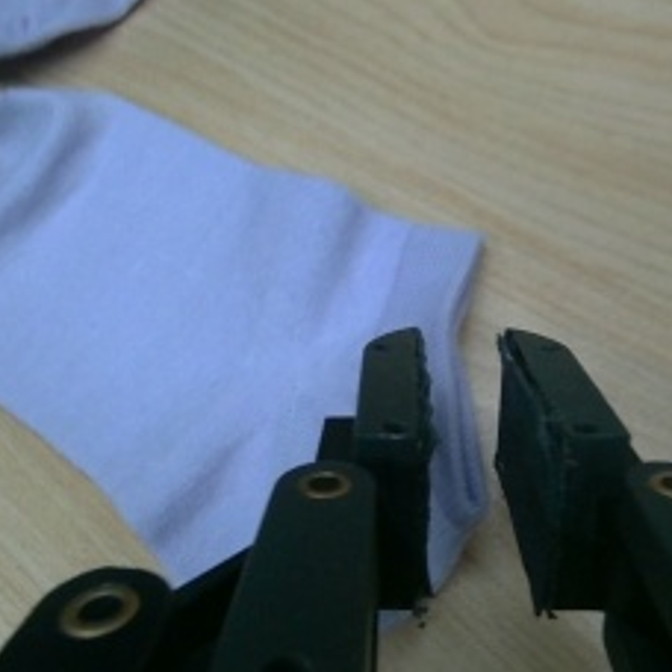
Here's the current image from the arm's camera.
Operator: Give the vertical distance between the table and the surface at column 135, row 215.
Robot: Approximately 0 mm.
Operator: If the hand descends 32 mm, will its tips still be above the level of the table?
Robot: No.
